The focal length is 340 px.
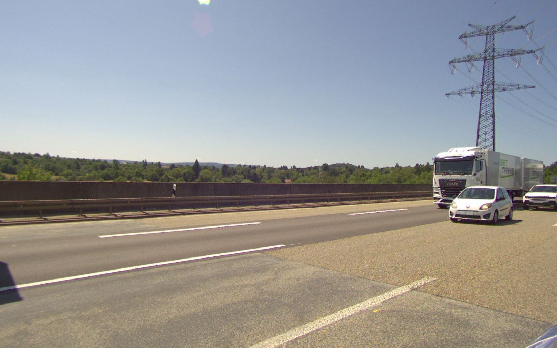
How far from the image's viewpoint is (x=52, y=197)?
13.1m

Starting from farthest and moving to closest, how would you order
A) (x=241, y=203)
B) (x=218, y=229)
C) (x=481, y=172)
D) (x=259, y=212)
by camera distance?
(x=481, y=172), (x=241, y=203), (x=259, y=212), (x=218, y=229)

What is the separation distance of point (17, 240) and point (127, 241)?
2650 mm

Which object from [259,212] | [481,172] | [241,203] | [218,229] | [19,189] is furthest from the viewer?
[481,172]

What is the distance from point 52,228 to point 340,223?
9.66 metres

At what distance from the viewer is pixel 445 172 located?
21773 mm

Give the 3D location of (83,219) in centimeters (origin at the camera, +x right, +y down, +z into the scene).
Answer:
(-726, 163, 1231)

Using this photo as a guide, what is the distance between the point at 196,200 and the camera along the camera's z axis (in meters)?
16.3

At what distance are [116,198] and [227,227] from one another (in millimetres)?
5537

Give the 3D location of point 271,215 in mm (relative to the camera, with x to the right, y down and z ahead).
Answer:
(-319, 1825, 15444)

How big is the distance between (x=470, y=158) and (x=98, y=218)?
2017 centimetres

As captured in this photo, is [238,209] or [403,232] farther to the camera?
[238,209]

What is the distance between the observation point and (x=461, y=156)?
22077 millimetres

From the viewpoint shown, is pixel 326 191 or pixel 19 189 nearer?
pixel 19 189

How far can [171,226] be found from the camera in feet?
37.3

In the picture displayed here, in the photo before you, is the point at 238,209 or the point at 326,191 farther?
the point at 326,191

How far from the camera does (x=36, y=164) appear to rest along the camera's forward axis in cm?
1892

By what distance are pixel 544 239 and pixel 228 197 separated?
12.7m

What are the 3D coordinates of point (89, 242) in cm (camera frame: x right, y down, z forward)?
(-454, 159, 795)

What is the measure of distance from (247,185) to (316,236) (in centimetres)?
1079

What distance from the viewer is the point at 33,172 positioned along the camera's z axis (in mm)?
18878

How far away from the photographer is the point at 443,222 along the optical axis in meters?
13.8

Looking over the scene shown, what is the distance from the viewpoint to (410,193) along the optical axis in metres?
31.8
